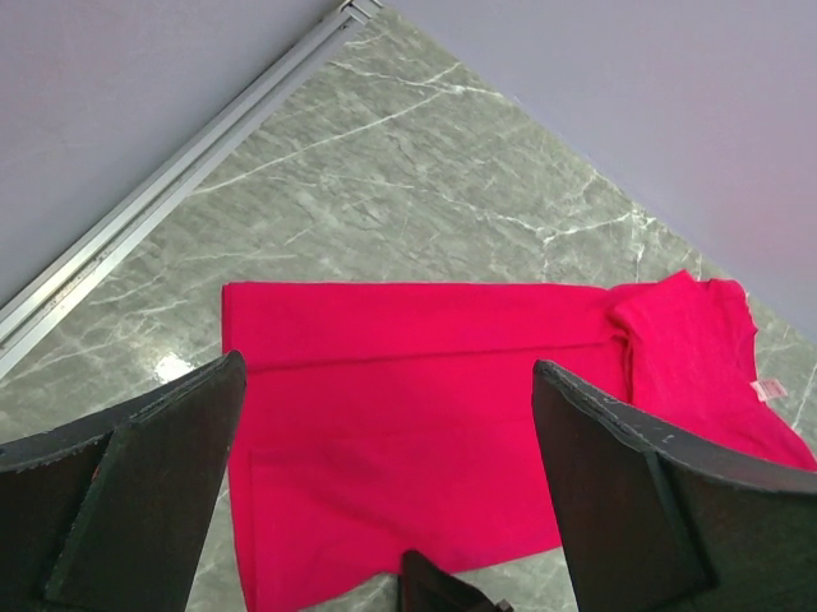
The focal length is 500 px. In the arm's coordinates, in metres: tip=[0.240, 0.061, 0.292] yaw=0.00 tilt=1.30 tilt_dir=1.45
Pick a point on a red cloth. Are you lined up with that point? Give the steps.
Red cloth: at (387, 436)
Where the gripper would land if it went straight down: (262, 456)
Offset right in the image ≈ 0.103 m
Offset up in the image ≈ 0.023 m
Image right, in the arm's axes = (cos(yaw), sin(yaw)) = (cos(0.00), sin(0.00)) = (1.000, 0.000)
Image up, in the arm's axes = (-sin(yaw), cos(yaw)) = (0.000, 1.000)
Move = offset right · image right + offset up · image up = 0.103 · (1.000, 0.000) + 0.023 · (0.000, 1.000) = (0.103, 0.023) m
Target = tip + move = (0.240, 0.061) + (0.103, 0.023) = (0.343, 0.084) m
Distance to move = √(0.103² + 0.023²) = 0.106 m
Lined up (within 0.02 m)? 0.106 ≥ 0.02, so no
